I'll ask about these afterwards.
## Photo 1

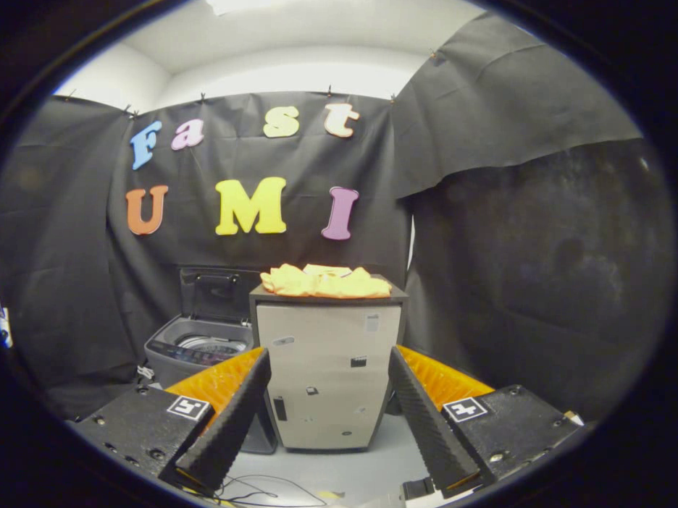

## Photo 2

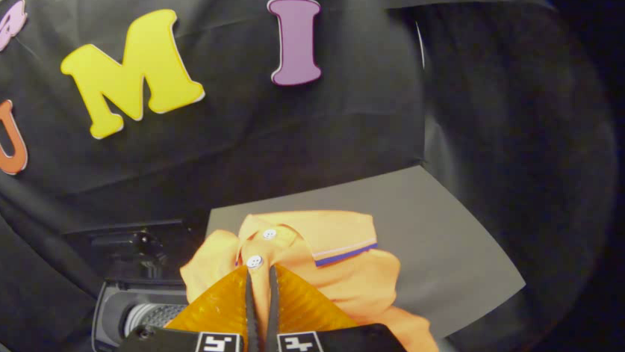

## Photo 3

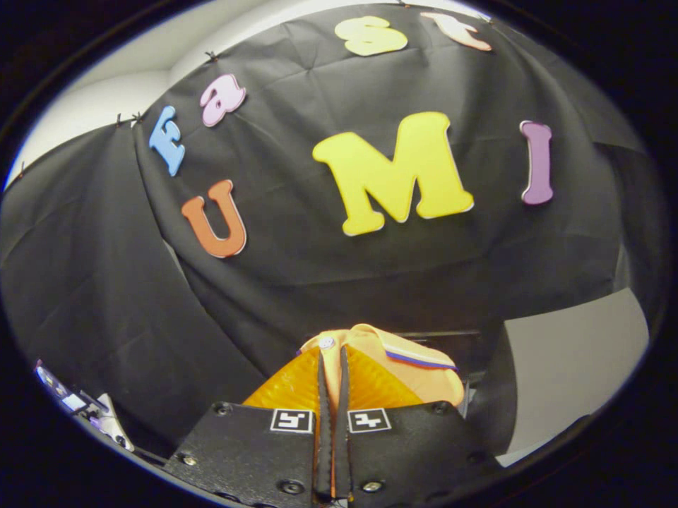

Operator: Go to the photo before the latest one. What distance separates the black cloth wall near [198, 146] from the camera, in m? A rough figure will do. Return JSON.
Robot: {"estimate_m": 0.60}
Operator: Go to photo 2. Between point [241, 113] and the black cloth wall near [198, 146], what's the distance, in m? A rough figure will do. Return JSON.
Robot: {"estimate_m": 0.16}
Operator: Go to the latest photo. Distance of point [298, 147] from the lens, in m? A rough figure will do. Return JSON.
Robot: {"estimate_m": 0.54}
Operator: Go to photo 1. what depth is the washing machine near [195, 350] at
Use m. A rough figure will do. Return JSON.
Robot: {"estimate_m": 0.58}
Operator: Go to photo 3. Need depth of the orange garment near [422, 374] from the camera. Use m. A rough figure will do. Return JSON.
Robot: {"estimate_m": 0.11}
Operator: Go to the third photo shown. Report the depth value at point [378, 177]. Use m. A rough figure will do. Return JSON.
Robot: {"estimate_m": 0.54}
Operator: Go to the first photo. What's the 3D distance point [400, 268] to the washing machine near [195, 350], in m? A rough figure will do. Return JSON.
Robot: {"estimate_m": 0.97}
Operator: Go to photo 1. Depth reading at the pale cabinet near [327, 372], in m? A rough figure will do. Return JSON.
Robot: {"estimate_m": 0.59}
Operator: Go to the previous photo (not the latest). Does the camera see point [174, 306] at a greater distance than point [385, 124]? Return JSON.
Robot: {"estimate": false}
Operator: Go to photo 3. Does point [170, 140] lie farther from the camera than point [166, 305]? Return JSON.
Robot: {"estimate": false}
